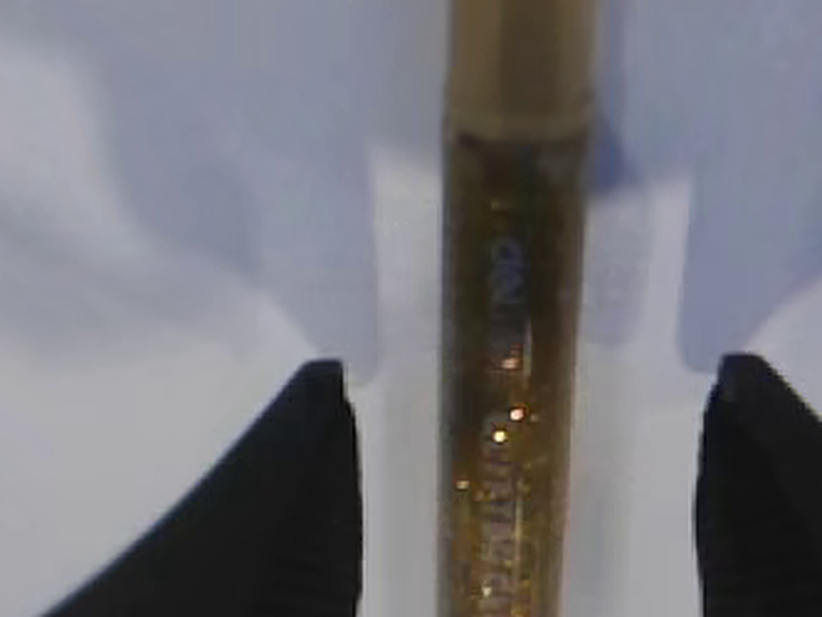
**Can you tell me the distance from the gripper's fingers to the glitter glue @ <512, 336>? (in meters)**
I estimate 0.006 m.

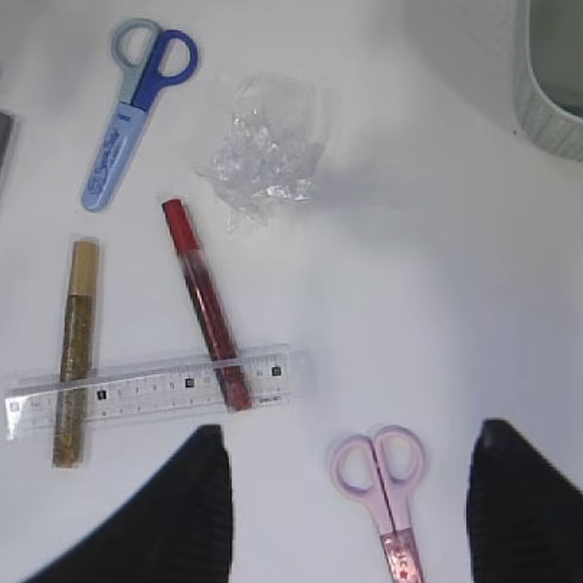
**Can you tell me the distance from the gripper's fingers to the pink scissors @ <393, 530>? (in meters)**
I estimate 0.292 m.

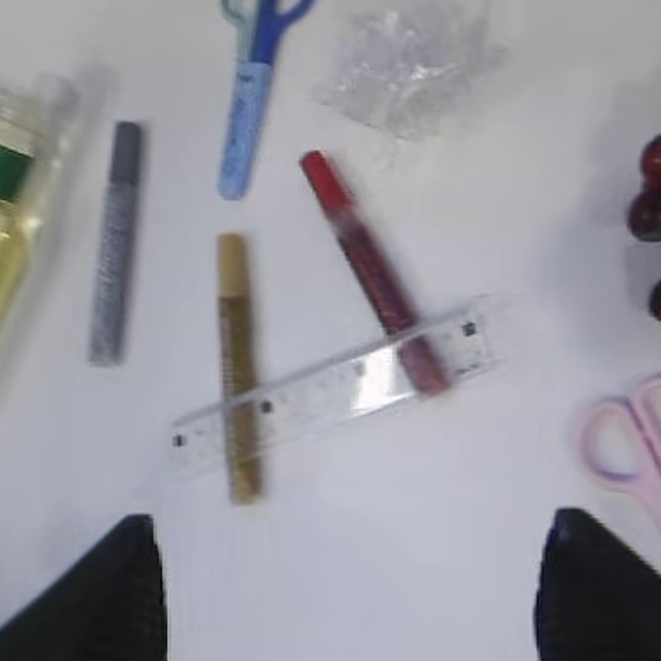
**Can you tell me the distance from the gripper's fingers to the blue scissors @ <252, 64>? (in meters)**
I estimate 0.346 m.

